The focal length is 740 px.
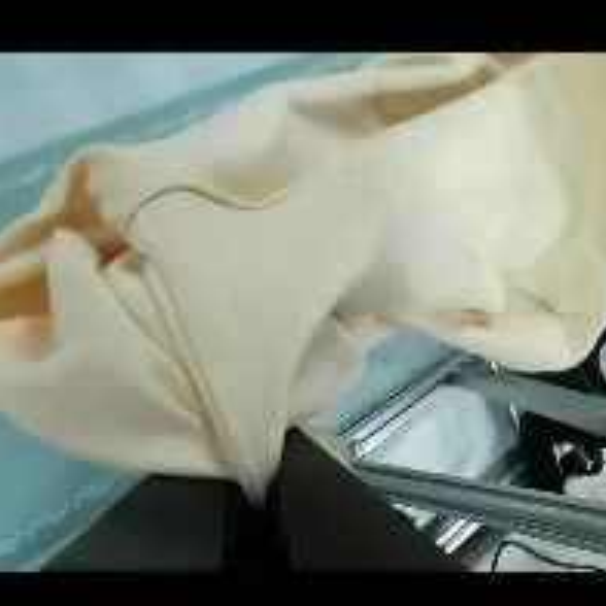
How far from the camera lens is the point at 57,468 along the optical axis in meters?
0.501

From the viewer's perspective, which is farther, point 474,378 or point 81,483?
point 474,378

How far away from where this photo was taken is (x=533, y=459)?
29.26 inches

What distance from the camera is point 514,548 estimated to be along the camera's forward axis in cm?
70.6

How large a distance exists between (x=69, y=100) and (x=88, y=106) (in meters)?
0.014

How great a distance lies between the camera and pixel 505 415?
0.737m

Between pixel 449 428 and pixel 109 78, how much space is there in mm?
428

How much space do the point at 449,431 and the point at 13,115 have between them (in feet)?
1.514

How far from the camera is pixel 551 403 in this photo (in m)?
0.644

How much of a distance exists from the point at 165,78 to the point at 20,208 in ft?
0.558

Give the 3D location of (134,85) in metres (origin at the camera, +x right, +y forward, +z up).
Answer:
(-0.135, 0.596, 0.175)

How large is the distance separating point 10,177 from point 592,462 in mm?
614

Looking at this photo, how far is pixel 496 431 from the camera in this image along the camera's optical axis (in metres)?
0.728

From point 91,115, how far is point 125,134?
0.095 feet

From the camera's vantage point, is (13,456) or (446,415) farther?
(446,415)

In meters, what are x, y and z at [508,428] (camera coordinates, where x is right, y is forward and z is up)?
(0.201, 0.737, -0.123)

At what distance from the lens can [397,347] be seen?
678mm

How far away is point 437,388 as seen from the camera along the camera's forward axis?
27.11 inches

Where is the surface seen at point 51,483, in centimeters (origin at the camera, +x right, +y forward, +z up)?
(-17.2, 49.6, -12.4)

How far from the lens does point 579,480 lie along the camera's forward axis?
0.769m
